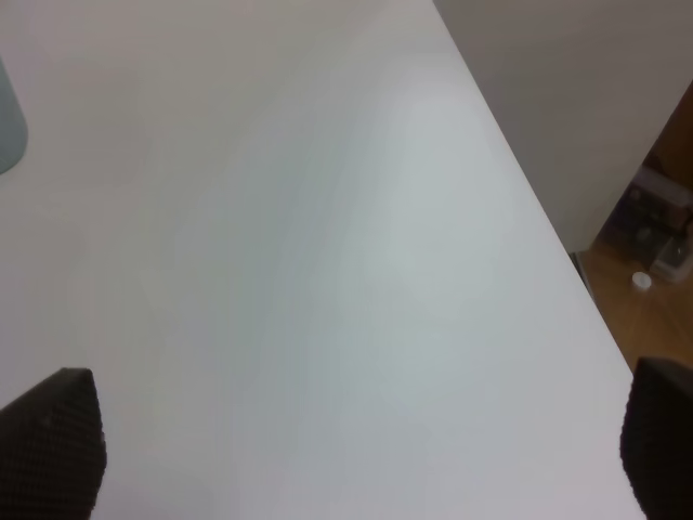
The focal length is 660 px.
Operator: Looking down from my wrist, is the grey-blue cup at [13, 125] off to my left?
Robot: Yep
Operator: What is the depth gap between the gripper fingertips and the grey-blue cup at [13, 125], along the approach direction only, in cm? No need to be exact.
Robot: 36 centimetres
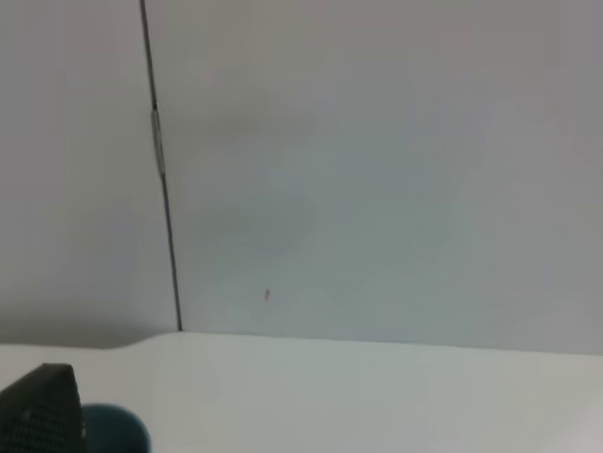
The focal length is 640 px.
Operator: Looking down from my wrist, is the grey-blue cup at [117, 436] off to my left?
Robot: Yep
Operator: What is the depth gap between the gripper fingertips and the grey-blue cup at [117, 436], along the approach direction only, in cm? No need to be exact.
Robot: 20 centimetres
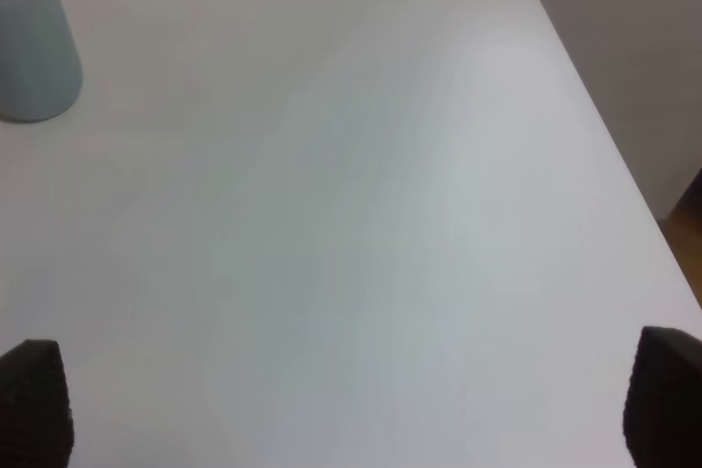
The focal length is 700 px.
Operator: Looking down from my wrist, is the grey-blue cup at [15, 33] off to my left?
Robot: Yep
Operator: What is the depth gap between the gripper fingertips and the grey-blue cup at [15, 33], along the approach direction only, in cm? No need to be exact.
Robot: 33 centimetres
